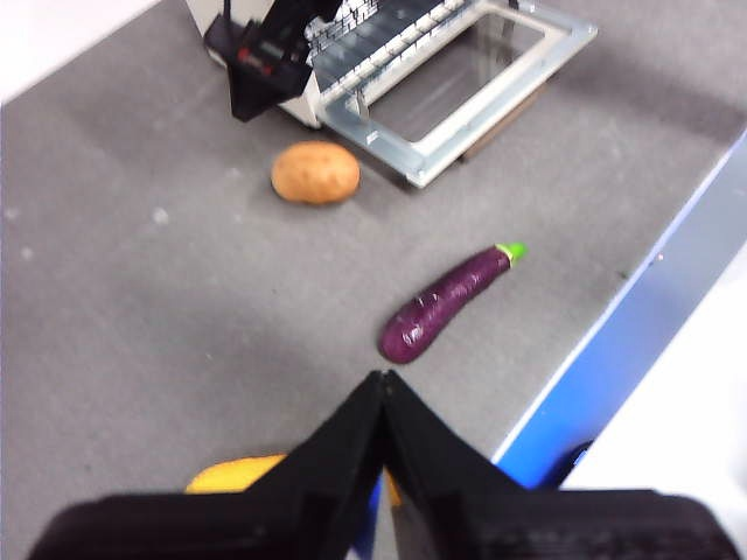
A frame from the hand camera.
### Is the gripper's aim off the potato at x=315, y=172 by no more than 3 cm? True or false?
False.

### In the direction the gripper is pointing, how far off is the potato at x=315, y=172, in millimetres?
About 431 mm, forward only.

